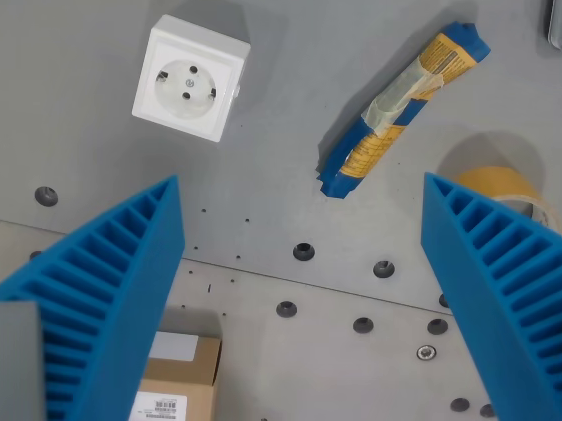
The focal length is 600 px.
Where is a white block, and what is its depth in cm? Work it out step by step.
Pixel: (193, 63)
Endpoints: (173, 128), (205, 28)
Size in the image = √((205 - 173)² + (128 - 28)²) = 105 px
Actual size ≈ 7.4 cm
Depth = focal length · actual size / size in the image = 600 · 7.4 / 105 = 42.3 cm
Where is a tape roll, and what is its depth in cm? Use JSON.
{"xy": [498, 183], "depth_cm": 45.0}
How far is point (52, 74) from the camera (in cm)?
44.2
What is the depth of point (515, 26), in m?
0.428
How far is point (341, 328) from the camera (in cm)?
54.3
